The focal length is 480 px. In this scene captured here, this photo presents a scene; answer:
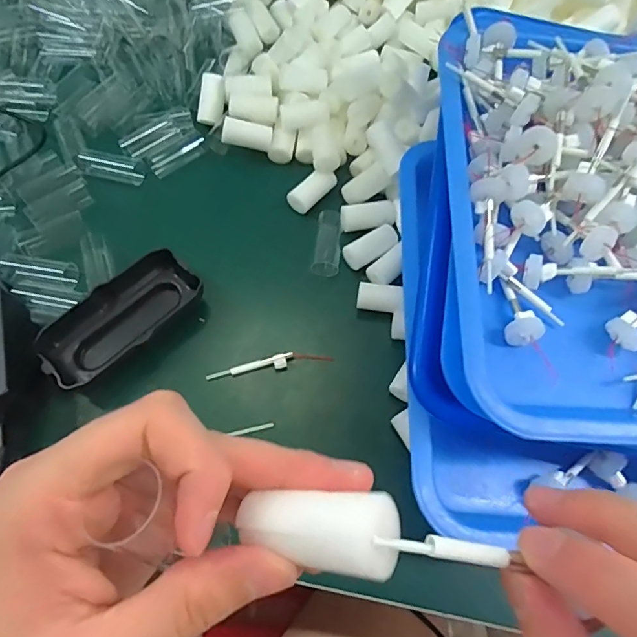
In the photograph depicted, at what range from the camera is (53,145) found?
15.92 inches

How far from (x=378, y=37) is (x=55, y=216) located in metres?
0.34

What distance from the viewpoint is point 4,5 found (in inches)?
18.46

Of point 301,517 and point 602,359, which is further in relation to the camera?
point 602,359

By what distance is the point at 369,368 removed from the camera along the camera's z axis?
0.34 metres

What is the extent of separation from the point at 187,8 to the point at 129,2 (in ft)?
0.21

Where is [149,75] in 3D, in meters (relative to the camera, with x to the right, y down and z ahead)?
(-0.159, -0.228, 0.449)

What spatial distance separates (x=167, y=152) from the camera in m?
0.42

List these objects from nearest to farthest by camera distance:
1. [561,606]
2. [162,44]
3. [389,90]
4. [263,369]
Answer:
[561,606], [263,369], [389,90], [162,44]

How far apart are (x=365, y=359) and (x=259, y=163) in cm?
19.9

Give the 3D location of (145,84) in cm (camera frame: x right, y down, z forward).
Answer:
(-16.0, -21.7, 44.5)

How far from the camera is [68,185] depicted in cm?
39.0

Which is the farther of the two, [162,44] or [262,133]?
[162,44]

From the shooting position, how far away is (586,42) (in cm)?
32.8

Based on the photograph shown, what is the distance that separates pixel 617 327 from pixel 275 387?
216 millimetres

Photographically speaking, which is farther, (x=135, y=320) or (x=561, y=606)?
(x=135, y=320)

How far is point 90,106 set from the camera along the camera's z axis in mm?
426

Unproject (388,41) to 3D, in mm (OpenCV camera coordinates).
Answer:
(69, -269, 464)

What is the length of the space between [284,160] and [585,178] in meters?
0.24

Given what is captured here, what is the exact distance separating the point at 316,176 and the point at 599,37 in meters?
0.22

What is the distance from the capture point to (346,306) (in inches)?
14.43

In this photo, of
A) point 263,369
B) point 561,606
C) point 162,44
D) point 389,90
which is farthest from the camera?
point 162,44

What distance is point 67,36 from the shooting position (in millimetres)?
463
